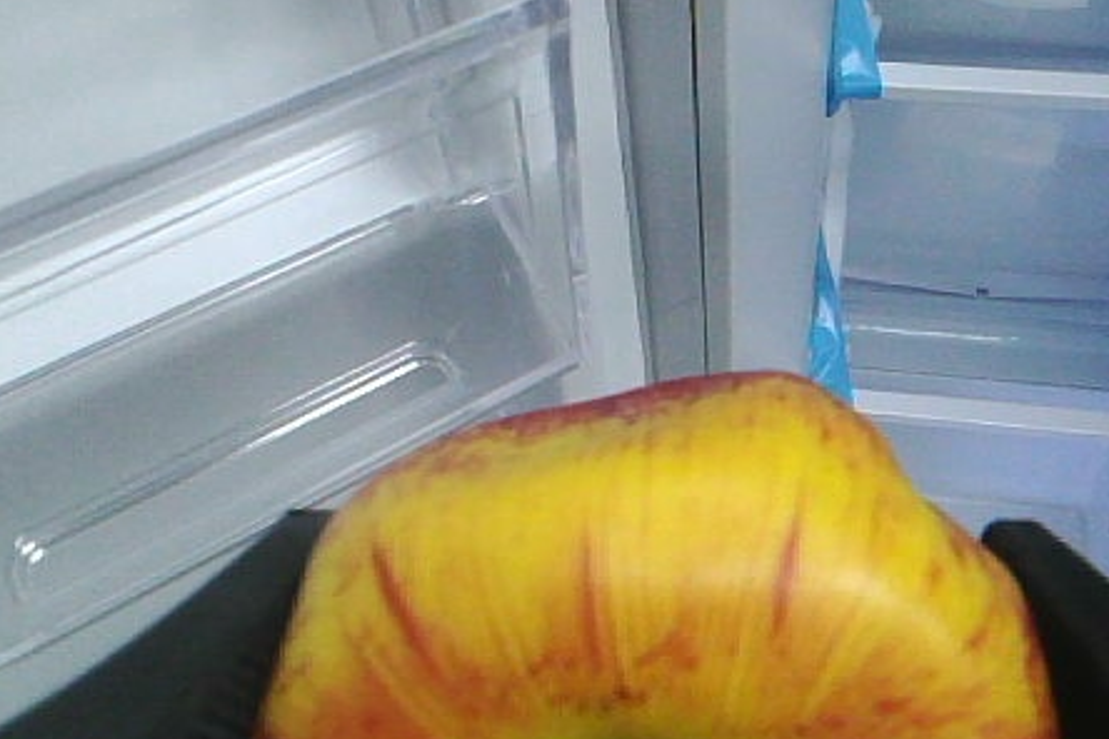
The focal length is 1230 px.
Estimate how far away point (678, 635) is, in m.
0.081
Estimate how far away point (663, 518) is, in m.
0.086
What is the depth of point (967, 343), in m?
1.168
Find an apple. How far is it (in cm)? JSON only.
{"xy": [648, 662], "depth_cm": 8.1}
